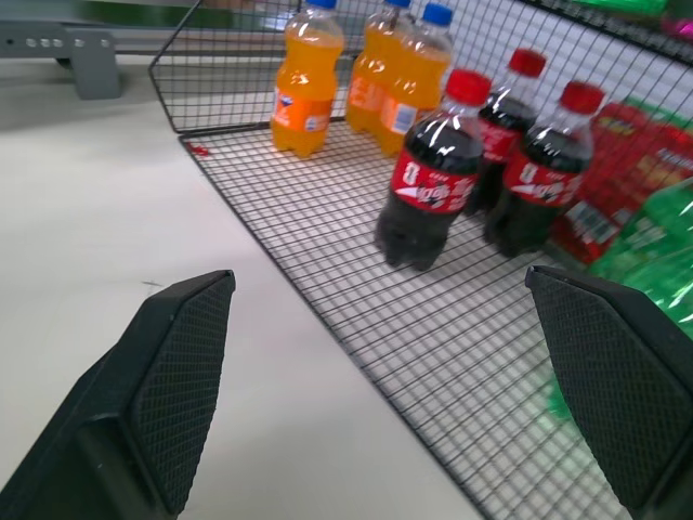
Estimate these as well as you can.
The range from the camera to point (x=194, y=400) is 8 cm.
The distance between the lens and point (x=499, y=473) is 25 cm.
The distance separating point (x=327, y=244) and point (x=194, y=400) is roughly 30 cm.
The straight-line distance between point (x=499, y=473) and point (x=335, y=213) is 26 cm.
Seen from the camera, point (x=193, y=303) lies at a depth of 8 cm.
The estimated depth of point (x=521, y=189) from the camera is 40 cm.
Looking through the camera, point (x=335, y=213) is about 42 cm away.
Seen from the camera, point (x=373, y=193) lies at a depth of 46 cm.
